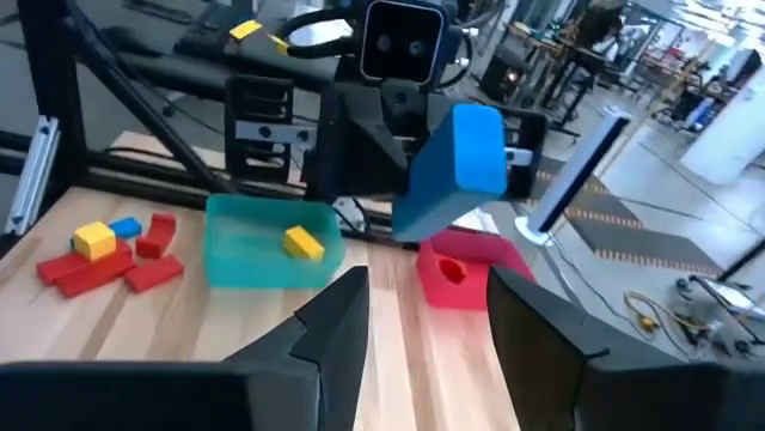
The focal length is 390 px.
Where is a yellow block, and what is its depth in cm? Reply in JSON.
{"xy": [93, 235], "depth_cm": 45.6}
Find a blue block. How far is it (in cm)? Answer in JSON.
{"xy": [458, 169], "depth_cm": 12.1}
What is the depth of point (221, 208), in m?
0.584
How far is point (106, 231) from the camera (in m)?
0.465
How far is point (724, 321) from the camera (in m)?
2.421
